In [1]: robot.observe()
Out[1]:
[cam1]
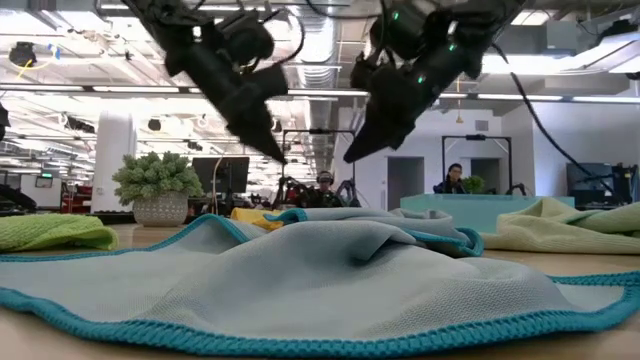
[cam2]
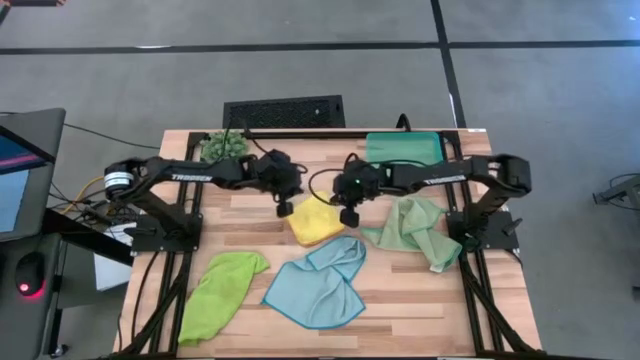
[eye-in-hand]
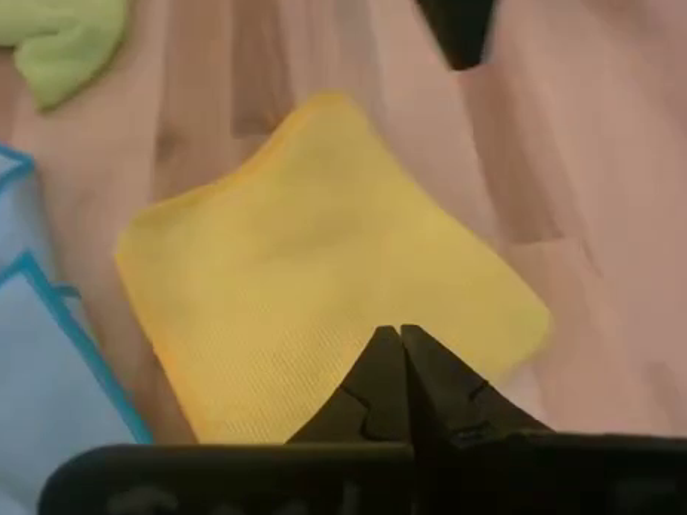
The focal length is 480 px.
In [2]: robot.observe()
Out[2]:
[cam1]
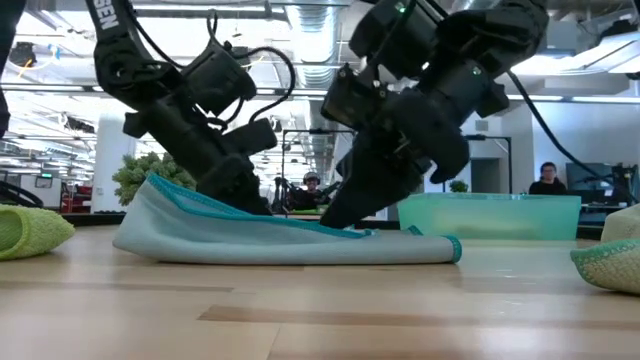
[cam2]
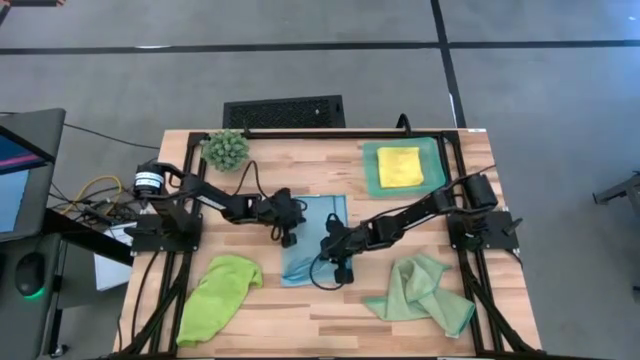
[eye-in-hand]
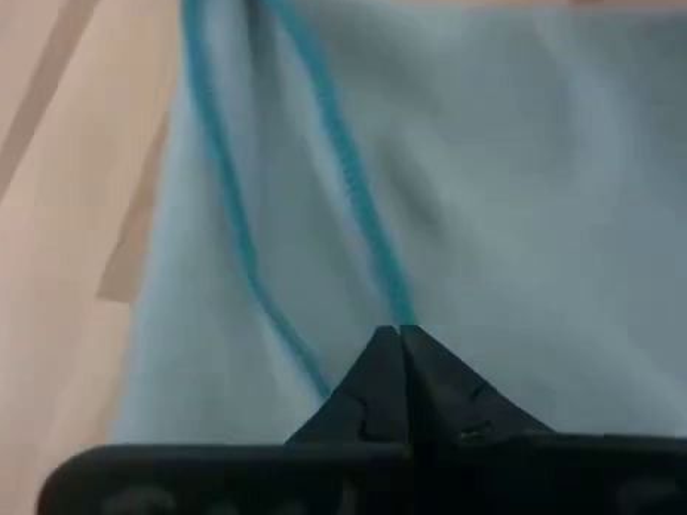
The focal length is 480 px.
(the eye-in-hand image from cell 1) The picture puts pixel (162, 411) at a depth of 208 millimeters.
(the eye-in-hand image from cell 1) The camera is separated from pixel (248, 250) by 239 millimeters.
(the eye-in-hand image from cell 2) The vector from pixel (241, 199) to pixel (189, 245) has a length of 20 millimeters.
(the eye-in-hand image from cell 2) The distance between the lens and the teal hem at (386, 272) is 134 millimeters.
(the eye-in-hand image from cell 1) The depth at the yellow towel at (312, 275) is 231 millimeters.
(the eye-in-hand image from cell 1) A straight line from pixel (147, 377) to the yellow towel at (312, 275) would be 87 millimeters long.
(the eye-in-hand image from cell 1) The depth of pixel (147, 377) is 214 millimeters.
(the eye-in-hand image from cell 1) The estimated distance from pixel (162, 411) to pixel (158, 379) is 15 millimeters.
